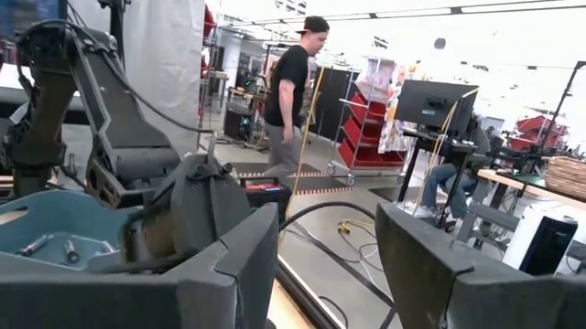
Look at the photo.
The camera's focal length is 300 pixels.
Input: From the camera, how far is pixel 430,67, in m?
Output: 4.29 m
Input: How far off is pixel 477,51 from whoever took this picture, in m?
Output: 4.09 m
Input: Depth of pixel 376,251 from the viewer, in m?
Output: 2.51 m
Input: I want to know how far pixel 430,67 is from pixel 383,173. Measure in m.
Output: 1.70 m
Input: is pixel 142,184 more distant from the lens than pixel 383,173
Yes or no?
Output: no
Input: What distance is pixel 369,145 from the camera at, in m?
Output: 4.10 m
